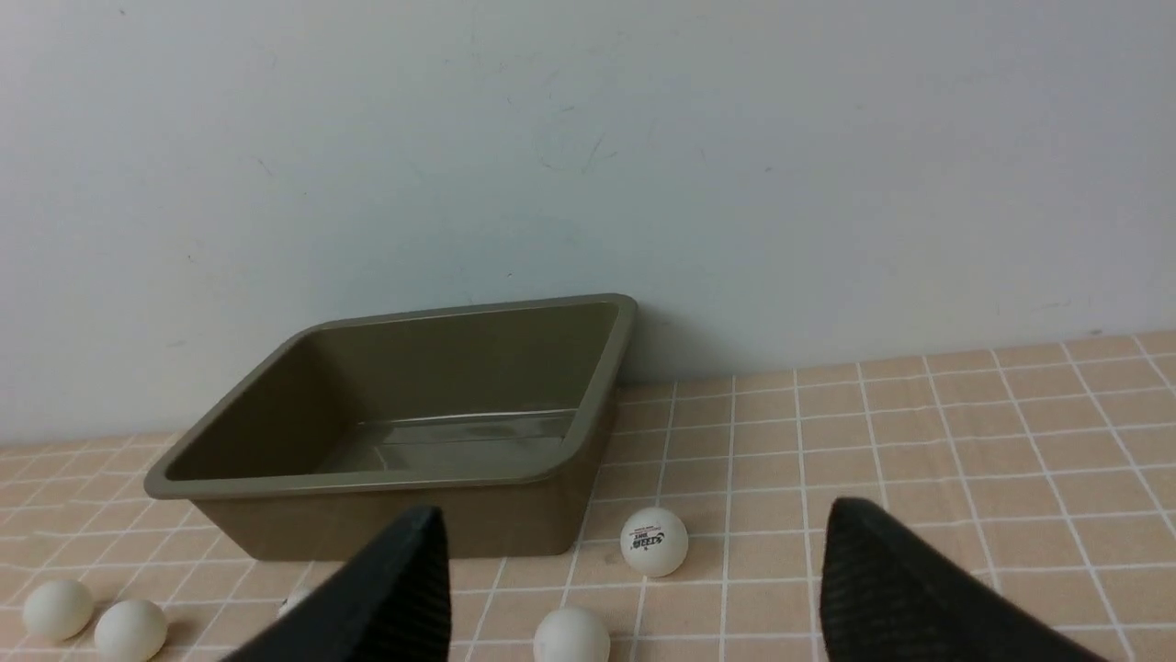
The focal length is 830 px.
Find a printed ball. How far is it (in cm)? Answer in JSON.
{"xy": [653, 542], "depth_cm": 48.1}
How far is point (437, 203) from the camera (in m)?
0.649
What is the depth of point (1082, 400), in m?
0.559
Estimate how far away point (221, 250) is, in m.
0.700
